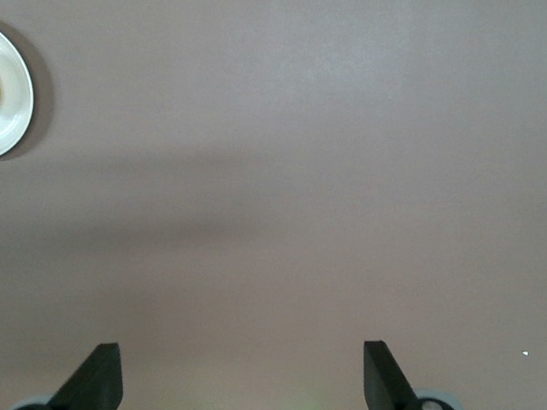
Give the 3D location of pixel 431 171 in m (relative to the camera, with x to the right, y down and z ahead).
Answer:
(0.236, -0.051, 0.619)

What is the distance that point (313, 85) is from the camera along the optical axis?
1.915ft

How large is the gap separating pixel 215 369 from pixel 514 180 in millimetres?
565

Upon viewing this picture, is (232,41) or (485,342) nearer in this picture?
(232,41)

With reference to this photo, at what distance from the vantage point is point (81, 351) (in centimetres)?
68.3

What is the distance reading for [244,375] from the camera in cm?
70.1

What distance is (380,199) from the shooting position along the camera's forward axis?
62.8 cm

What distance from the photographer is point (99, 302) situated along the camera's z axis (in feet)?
2.17

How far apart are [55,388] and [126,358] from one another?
0.456 ft

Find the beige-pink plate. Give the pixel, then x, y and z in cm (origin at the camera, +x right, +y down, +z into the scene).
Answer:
[10, 119], at (-37.2, -12.2, 57.5)

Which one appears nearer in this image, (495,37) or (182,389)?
(495,37)

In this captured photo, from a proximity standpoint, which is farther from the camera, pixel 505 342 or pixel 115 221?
pixel 505 342

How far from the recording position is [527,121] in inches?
23.76

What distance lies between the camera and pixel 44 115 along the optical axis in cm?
58.5

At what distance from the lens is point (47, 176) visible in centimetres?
60.8

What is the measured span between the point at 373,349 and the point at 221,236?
0.51 meters

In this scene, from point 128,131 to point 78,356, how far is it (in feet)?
1.27

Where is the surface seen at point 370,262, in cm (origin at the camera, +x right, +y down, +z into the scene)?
(15.2, 9.0, 65.4)
